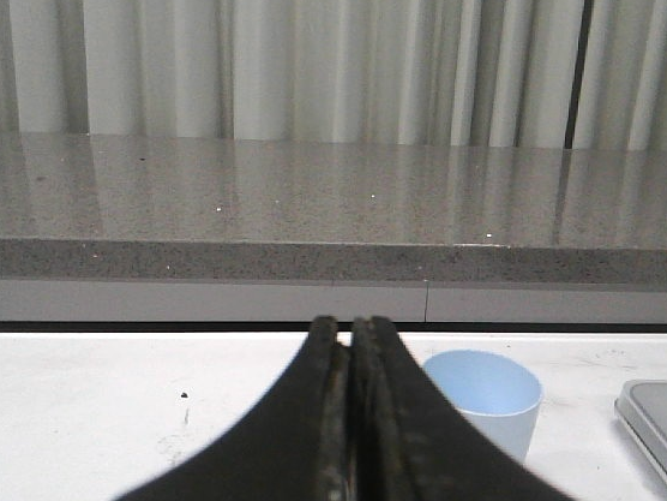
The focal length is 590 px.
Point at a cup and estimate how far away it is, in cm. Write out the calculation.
Pixel: (488, 400)
Edges: (450, 351), (534, 427)
Apparent span = sqrt((534 - 450)^2 + (427 - 351)^2) = 113 px
Actual span ≈ 7.6 cm
Distance from the camera = focal length * actual span / apparent span = 590 * 7.6 / 113 = 39.7 cm
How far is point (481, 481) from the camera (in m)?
0.066
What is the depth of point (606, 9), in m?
1.133
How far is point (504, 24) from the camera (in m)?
1.085
